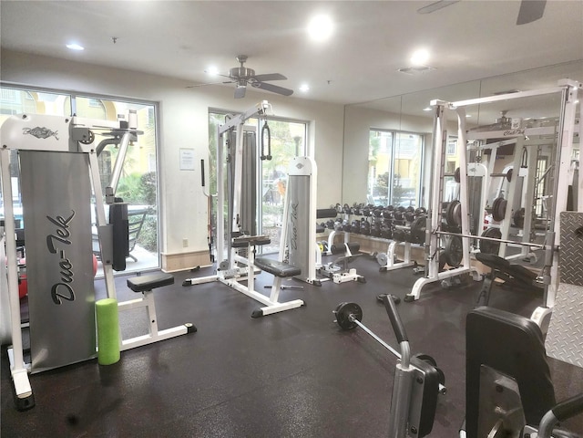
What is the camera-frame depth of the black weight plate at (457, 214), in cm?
431.2
